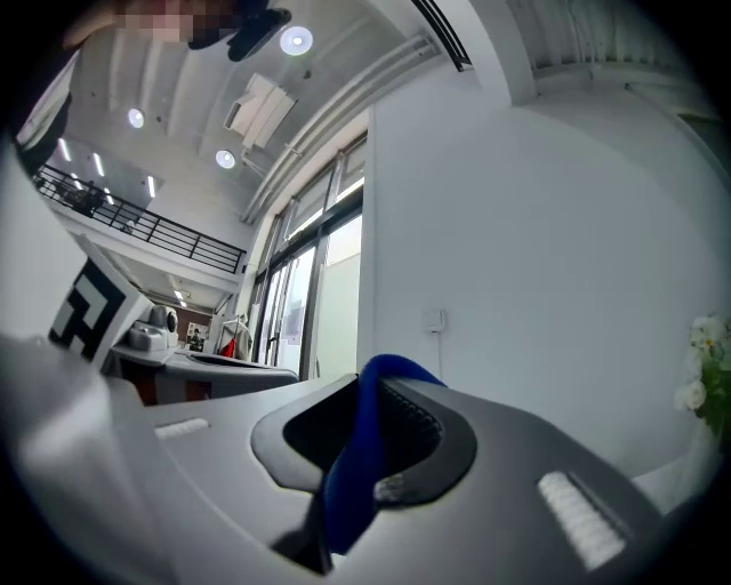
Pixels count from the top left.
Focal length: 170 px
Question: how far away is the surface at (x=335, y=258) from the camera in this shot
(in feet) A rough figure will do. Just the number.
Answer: 6

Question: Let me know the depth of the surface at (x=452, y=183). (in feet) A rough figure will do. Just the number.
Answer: 2

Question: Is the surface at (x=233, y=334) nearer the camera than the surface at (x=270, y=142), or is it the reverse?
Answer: surface at (x=233, y=334)

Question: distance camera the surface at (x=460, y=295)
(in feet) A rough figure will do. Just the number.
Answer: 2

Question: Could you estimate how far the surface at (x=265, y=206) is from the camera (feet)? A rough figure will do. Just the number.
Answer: 14

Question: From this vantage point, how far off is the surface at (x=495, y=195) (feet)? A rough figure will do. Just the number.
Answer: 2

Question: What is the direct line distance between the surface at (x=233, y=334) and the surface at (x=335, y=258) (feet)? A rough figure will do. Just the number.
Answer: 7

